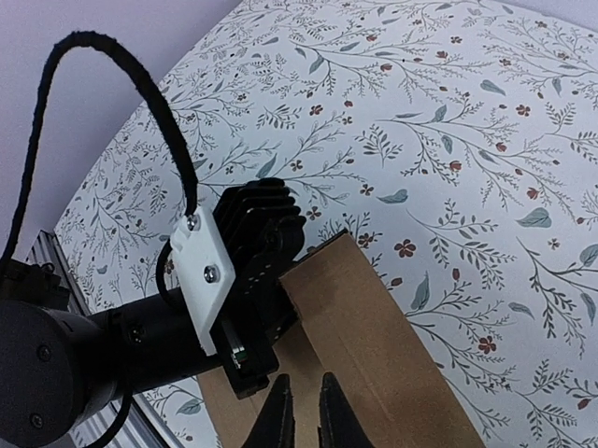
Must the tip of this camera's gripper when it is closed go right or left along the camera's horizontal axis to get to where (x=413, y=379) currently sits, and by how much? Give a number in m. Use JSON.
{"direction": "right", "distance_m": 0.049}

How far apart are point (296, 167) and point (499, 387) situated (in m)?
0.28

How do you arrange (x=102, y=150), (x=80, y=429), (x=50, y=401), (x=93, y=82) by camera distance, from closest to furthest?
(x=50, y=401), (x=80, y=429), (x=93, y=82), (x=102, y=150)

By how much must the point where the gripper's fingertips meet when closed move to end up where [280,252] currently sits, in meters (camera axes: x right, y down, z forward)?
(-0.008, -0.042, 0.022)

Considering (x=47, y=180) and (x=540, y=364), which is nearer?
(x=540, y=364)

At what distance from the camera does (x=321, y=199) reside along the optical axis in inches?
12.03

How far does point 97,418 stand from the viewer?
28.8 centimetres

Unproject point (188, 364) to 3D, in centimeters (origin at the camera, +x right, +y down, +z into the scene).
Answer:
(-6.4, 8.1, 16.2)

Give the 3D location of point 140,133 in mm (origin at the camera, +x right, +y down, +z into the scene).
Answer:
(-279, -156, 497)

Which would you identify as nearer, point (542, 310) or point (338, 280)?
point (338, 280)

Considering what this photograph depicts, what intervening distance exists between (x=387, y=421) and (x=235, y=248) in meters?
0.10

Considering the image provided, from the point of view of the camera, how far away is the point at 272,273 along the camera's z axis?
127 mm

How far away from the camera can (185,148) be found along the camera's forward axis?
11.3 cm

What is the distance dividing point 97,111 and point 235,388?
0.61 meters

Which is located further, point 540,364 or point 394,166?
point 394,166

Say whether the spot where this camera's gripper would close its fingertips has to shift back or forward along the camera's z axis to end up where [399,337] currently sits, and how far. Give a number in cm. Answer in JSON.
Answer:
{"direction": "forward", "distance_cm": 4.2}

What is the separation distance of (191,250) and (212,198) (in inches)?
9.38

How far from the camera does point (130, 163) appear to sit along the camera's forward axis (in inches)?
18.43

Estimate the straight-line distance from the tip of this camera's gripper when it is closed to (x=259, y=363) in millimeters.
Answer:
68

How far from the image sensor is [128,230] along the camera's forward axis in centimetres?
39.9

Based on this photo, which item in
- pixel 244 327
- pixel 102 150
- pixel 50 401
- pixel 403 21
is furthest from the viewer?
pixel 102 150

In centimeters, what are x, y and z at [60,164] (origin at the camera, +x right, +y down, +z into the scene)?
(-48.0, -11.5, 50.7)

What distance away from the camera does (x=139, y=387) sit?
0.15 metres

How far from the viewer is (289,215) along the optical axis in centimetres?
11.9

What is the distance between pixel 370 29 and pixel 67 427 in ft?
1.68

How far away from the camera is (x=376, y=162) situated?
30.1 cm

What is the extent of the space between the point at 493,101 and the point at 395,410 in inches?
12.28
